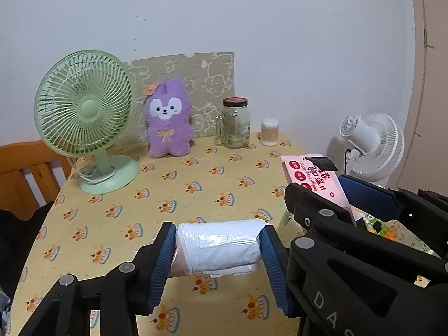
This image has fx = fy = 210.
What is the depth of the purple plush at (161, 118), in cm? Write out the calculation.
Real span ≈ 12.5 cm
Edge pixels: (145, 120), (189, 116)
Apparent span = √((189 − 145)² + (120 − 116)²) = 44 px
Depth = focal length × real span ÷ apparent span = 210 × 12.5 ÷ 44 = 59.7 cm
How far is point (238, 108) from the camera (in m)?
0.563
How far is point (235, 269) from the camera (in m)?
0.107
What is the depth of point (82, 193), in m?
0.451
